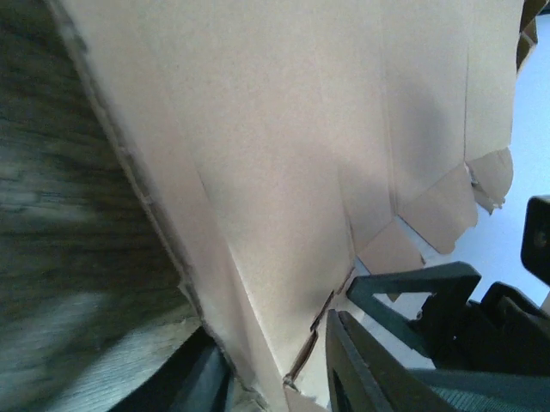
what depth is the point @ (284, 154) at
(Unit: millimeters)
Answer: 139mm
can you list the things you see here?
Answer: brown cardboard, dark gripper parts, a dark wood-look surface and a pale bluish-white area.
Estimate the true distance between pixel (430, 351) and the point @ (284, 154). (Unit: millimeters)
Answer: 171mm
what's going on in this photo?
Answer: a close-up, tilted view shows a creased piece of brown cardboard with ragged edges, with dark gripper fingers near it and a dark wood-look surface to the left.
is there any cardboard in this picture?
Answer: yes, there's a piece of brown cardboard in view.
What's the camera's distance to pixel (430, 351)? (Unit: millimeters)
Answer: 219mm
